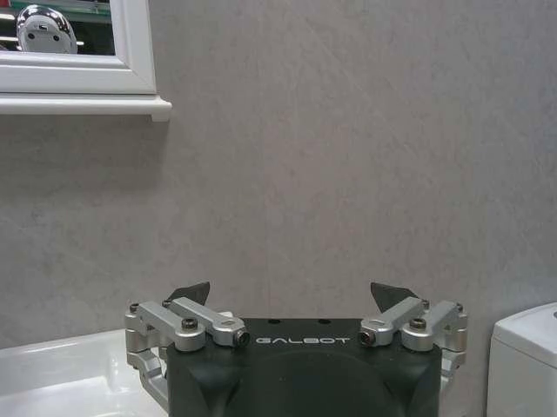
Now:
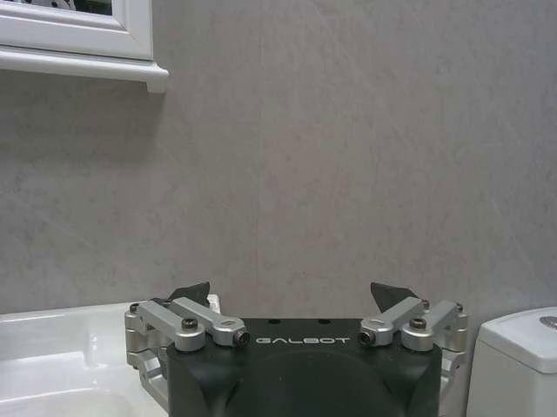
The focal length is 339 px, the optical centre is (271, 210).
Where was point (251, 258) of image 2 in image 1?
[262, 273]
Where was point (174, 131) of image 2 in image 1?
[180, 157]
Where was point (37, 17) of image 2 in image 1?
[46, 64]
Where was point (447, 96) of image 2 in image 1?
[445, 101]
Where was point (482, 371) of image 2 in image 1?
[499, 370]
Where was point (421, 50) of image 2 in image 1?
[416, 58]
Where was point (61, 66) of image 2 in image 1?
[70, 107]
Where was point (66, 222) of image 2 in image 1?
[82, 252]
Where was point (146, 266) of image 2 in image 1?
[161, 288]
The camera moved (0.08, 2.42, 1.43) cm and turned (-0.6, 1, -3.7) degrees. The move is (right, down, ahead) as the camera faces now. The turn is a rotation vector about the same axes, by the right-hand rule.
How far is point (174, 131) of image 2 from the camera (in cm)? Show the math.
Match in image 1: (180, 157)
Lens distortion: small
Without the rotation = (180, 157) rotated by (0.6, -1, 3.7) degrees = (177, 147)
Shift in y = 147 − 131 = 16 px
Pixels from centre = 147 − 210 = -63 px
Depth = (focal length × move down − pixels from centre × move ahead) ÷ shift = (339 × 2.42 − (-63) × 1.43) ÷ 16 = (820.38 − (-90.09)) ÷ 16 = 910.47 ÷ 16 = 56.9 cm
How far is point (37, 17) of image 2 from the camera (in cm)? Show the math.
Match in image 1: (46, 64)
Lens distortion: small
Without the rotation = (46, 64) rotated by (0.6, -1, 3.7) degrees = (46, 43)
Shift in y = 43 − 17 = 26 px
Pixels from centre = 43 − 210 = -167 px
Depth = (focal length × move down − pixels from centre × move ahead) ÷ shift = (339 × 2.42 − (-167) × 1.43) ÷ 26 = (820.38 − (-238.81)) ÷ 26 = 1059.19 ÷ 26 = 40.7 cm
